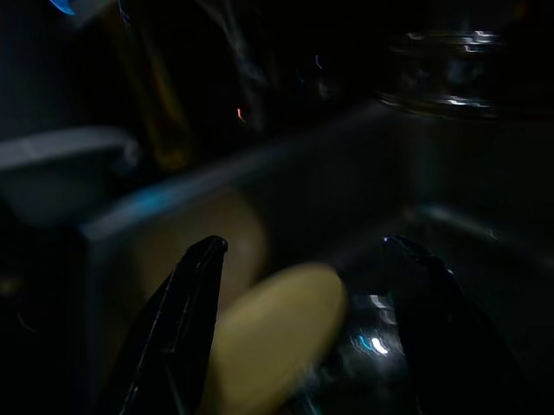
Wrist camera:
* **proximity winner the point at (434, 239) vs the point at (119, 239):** the point at (119, 239)
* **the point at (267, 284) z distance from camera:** 0.475 m
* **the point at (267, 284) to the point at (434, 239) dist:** 0.255 m
